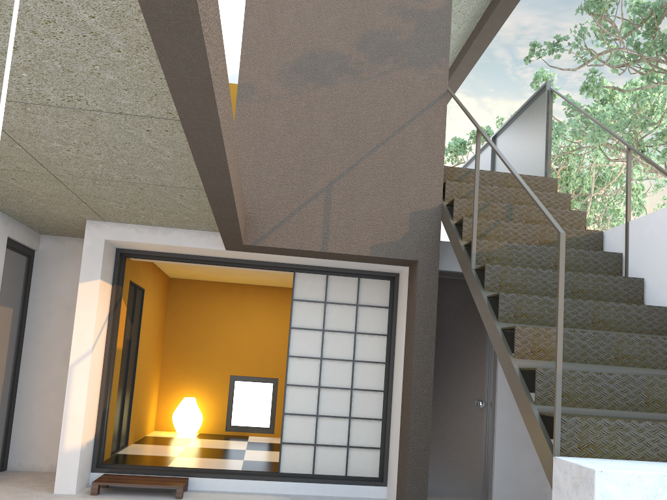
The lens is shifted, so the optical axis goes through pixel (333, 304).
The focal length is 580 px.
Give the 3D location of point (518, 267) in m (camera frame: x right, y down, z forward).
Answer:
(1.21, -0.24, 3.76)

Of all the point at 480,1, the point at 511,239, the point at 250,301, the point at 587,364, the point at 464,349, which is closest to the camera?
the point at 587,364

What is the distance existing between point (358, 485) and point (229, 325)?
3492 millimetres

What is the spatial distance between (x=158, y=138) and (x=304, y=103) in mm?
2138

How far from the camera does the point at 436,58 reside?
16.0 feet

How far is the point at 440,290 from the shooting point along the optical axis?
16.8 ft

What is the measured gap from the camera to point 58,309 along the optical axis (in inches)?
213

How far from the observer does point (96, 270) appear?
4.68 m

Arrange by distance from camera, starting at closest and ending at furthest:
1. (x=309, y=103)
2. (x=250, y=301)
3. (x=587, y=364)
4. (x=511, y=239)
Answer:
(x=587, y=364)
(x=511, y=239)
(x=309, y=103)
(x=250, y=301)

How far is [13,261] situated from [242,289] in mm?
3312

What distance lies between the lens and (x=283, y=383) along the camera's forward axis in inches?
311

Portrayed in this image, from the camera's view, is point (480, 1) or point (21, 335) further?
point (480, 1)

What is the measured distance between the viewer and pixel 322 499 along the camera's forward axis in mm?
4914

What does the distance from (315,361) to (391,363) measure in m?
0.69

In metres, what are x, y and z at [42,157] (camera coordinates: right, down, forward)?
(-1.64, -0.83, 3.24)

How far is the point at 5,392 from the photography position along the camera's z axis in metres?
5.10

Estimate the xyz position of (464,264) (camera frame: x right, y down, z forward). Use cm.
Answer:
(93, -28, 409)

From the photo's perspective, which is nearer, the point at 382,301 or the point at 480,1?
the point at 382,301

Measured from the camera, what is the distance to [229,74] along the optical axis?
27.1 ft

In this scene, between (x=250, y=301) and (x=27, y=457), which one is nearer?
(x=27, y=457)

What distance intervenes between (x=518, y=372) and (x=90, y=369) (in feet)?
10.9

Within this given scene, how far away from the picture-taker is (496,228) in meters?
4.29

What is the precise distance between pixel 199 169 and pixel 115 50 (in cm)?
82
